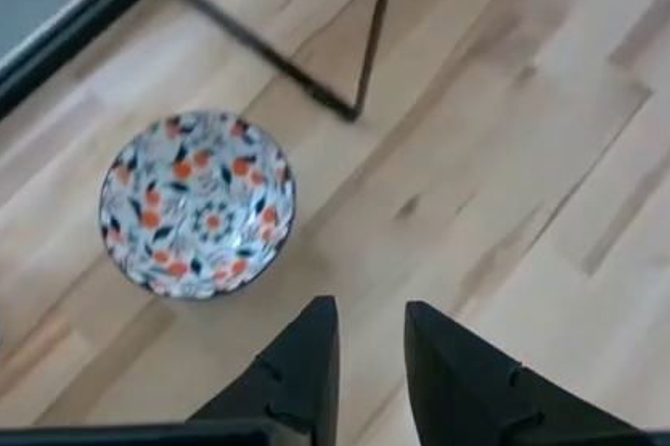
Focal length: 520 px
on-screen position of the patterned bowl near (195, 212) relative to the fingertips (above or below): above
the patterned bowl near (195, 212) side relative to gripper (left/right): left
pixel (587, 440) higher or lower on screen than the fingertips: lower
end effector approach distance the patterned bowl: 25 cm
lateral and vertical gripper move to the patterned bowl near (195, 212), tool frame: left: 11 cm; down: 6 cm
